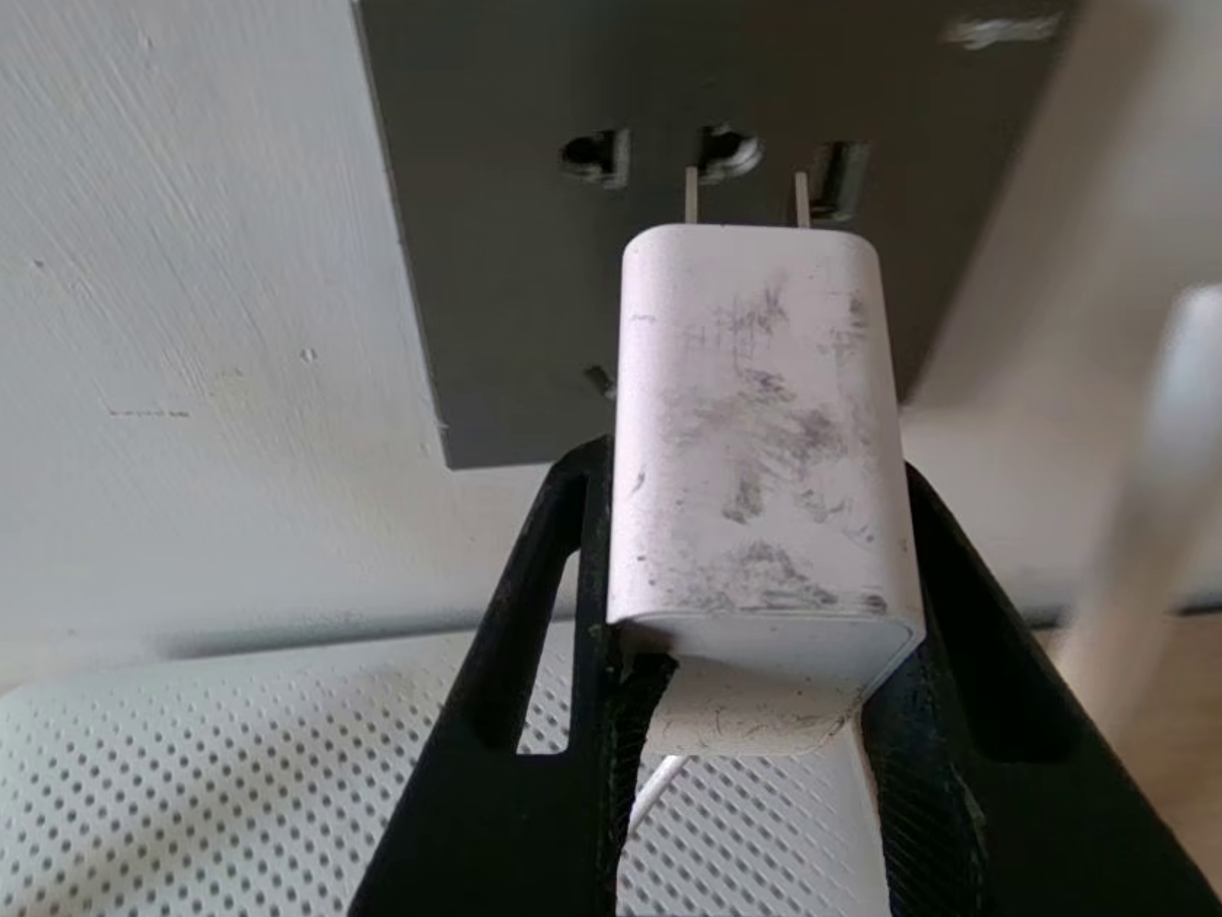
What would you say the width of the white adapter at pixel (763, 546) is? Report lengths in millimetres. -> 30 millimetres.
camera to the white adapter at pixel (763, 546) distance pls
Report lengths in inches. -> 3.6 inches.
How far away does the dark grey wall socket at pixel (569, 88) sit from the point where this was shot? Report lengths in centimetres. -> 11.8 centimetres.
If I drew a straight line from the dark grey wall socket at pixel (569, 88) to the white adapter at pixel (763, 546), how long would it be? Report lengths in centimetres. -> 6.5 centimetres.
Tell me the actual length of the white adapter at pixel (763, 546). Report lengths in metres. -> 0.063 metres.
